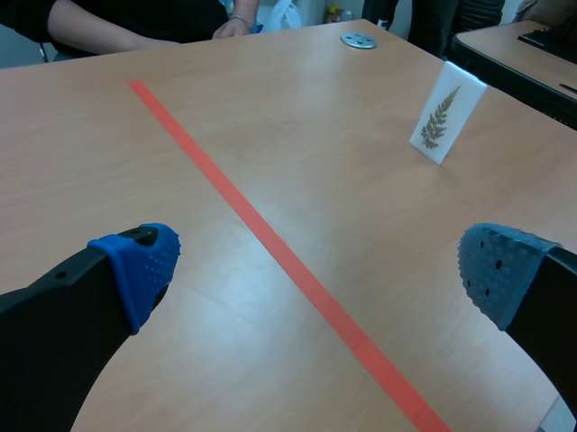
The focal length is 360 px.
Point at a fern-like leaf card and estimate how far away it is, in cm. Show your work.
Location: (442, 112)
Endpoints: (421, 152), (467, 72)
Apparent size = sqrt((467 - 421)^2 + (152 - 72)^2) = 92 px
Actual size: about 11.0 cm
Depth = focal length * actual size / apparent size = 360 * 11.0 / 92 = 43.0 cm
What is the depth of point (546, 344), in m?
0.082
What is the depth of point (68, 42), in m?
0.695
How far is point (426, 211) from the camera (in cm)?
39.3
